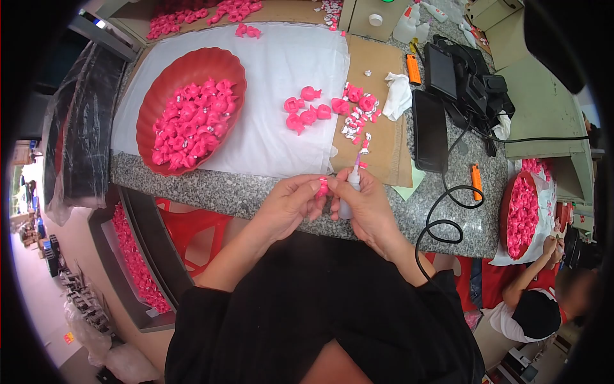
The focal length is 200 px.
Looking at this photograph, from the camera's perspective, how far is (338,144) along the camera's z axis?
30.4 centimetres

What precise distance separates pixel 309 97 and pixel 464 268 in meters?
0.960

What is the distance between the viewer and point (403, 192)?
1.059 feet

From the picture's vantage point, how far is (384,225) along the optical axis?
9.52 inches

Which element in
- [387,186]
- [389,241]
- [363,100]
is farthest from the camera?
[387,186]

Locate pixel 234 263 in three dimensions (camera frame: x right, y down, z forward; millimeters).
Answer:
(-118, 84, 280)

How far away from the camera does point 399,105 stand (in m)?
0.287

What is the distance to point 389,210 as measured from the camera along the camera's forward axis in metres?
0.252

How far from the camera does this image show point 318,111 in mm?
278

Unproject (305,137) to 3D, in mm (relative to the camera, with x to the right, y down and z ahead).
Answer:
(-8, -113, 298)

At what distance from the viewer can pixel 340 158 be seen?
30.9 cm

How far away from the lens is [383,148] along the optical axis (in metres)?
0.309

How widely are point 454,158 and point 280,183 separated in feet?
1.151

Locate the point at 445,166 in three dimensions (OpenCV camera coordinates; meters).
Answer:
(0.259, -0.081, 0.308)

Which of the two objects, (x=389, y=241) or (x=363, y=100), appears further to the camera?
(x=363, y=100)

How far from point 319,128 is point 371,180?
11.7 centimetres

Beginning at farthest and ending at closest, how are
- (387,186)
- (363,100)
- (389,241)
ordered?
(387,186), (363,100), (389,241)

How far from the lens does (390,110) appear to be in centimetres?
29.4

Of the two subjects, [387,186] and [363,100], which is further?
[387,186]

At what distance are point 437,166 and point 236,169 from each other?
370mm

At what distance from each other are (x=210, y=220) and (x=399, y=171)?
0.845 m

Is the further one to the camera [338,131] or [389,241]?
[338,131]

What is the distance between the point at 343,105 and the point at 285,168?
0.443 feet
